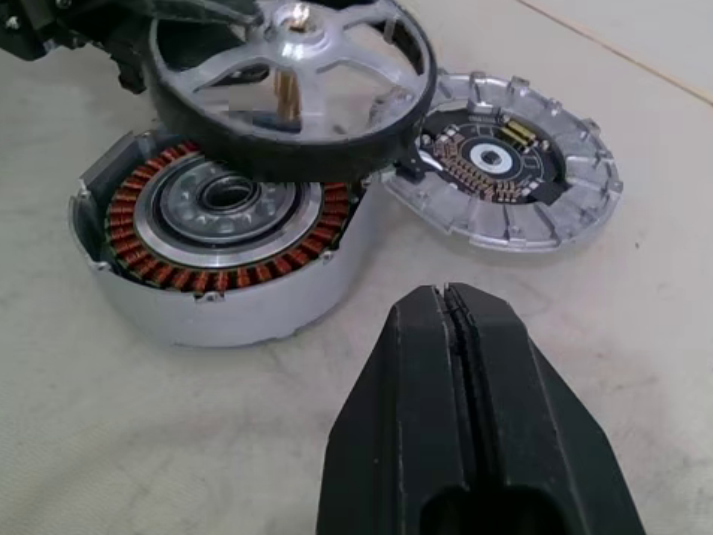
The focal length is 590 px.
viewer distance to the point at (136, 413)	0.167m
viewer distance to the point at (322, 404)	0.169m
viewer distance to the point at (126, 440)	0.162m
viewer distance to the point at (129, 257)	0.177m
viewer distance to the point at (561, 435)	0.062m
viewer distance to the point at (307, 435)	0.163m
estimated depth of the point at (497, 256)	0.207m
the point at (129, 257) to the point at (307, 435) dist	0.073m
